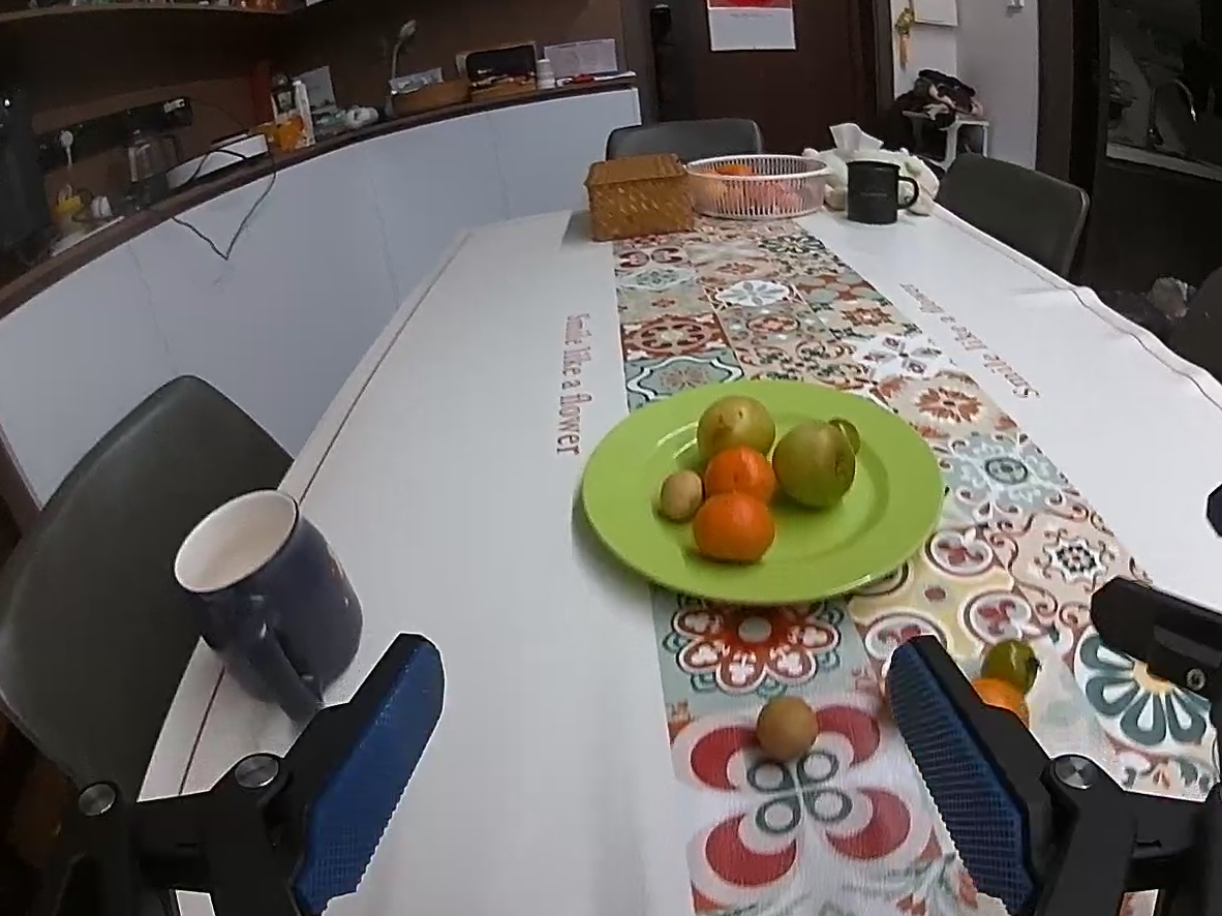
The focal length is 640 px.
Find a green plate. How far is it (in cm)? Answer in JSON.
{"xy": [836, 550], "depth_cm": 33.4}
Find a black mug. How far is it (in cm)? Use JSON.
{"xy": [279, 610], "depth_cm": 25.8}
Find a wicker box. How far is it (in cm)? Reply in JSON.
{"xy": [635, 195], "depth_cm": 89.6}
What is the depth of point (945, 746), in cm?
8.7
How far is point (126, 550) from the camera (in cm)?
33.4
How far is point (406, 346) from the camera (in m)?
0.671
